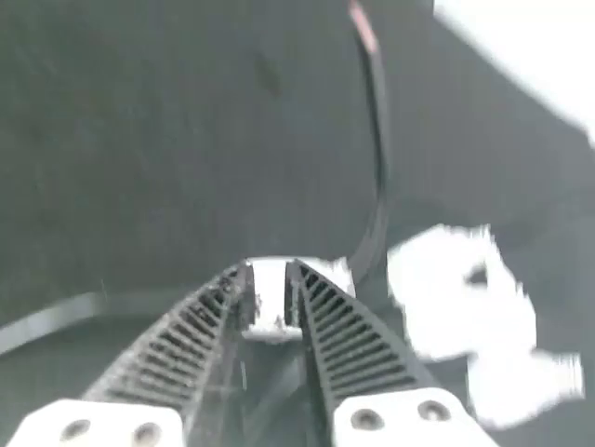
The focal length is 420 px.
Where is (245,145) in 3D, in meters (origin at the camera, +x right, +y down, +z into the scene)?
(-0.030, -0.047, 0.274)

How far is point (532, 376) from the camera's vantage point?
31.6 cm

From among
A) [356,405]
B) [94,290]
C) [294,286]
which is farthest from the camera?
[94,290]

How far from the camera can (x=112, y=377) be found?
0.271 ft

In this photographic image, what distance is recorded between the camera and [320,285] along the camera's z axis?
0.386 ft

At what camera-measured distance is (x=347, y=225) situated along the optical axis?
288mm

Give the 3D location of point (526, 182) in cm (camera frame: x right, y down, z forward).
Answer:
(22.7, -3.3, 41.0)

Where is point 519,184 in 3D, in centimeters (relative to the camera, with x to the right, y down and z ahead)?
(21.6, -3.1, 40.3)

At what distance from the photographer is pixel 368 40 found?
377mm

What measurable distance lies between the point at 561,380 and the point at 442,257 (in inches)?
5.37

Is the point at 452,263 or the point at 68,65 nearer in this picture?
the point at 68,65

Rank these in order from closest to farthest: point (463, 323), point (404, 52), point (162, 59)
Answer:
point (162, 59) < point (463, 323) < point (404, 52)

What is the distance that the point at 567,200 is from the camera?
433 mm

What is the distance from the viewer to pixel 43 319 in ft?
0.620

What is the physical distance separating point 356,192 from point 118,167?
0.521 feet

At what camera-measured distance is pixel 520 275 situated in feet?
1.162

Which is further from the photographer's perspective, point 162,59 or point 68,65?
point 162,59

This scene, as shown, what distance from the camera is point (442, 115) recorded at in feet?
1.269

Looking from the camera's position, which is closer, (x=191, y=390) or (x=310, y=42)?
(x=191, y=390)

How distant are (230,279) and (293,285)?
1.8cm

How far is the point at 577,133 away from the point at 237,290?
53.6 cm

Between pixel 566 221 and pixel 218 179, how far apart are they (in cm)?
35.5

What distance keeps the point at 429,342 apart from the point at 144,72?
0.252 meters
